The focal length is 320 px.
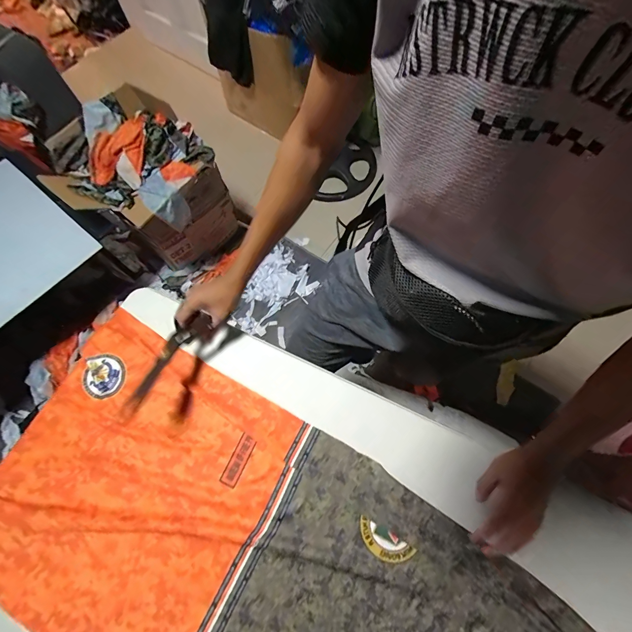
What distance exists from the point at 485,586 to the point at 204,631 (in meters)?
0.403

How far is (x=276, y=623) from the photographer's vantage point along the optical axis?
17.67 inches

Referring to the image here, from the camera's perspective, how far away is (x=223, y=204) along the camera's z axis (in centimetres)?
138.7

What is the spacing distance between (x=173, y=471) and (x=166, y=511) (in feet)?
0.182

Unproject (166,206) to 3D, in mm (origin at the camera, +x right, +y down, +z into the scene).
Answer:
(-481, -352, 1015)

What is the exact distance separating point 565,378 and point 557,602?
3.302ft

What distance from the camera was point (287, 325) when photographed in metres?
1.407

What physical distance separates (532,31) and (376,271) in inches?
13.45

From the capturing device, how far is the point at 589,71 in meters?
0.155

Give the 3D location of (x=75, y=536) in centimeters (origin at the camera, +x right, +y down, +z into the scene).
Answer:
(-36.5, 33.6, 48.1)

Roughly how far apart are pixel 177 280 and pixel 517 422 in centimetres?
153.3

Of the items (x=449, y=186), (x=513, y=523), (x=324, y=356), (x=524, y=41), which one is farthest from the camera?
(x=324, y=356)

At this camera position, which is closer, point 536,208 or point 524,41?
point 524,41

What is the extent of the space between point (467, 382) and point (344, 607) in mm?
1106

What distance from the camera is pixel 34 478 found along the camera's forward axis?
0.511 m

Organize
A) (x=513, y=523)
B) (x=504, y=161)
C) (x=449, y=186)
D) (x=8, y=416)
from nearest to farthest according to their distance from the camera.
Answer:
1. (x=504, y=161)
2. (x=449, y=186)
3. (x=513, y=523)
4. (x=8, y=416)

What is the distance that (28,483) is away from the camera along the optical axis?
1.671ft

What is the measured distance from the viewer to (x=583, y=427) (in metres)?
0.397

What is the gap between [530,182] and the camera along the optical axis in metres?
0.221

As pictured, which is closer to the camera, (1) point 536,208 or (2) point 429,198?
(1) point 536,208

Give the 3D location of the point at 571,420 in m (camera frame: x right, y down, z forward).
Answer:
(0.330, 0.135, 0.409)

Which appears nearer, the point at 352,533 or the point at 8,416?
the point at 352,533

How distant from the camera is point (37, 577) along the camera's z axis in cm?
46.3
